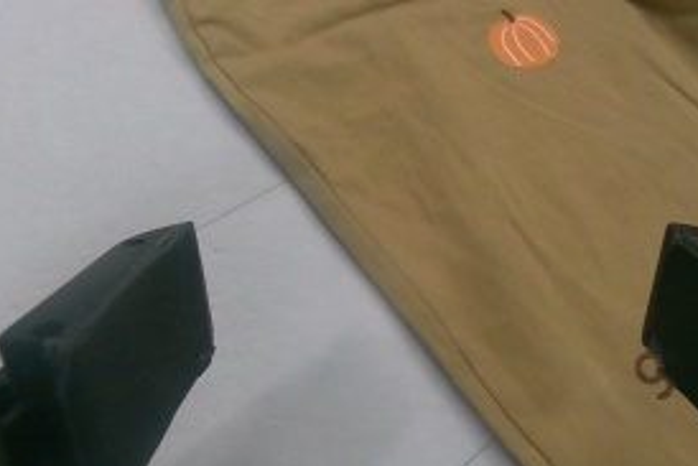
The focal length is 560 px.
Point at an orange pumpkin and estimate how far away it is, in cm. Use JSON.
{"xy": [523, 39], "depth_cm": 19.8}
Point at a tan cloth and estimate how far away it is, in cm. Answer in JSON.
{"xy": [500, 176], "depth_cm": 17.2}
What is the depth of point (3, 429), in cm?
6.2
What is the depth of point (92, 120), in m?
0.165
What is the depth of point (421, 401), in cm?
13.9
